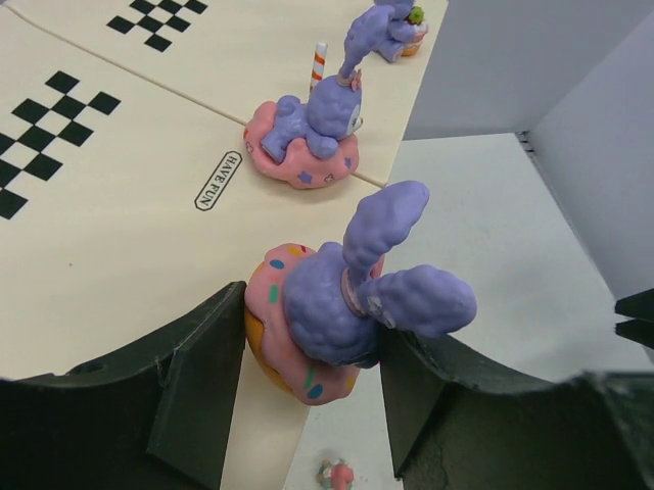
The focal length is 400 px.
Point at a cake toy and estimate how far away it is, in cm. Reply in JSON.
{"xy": [300, 143], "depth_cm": 19.0}
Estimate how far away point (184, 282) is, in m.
0.177
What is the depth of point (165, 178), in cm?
19.6
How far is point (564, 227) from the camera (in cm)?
91.6
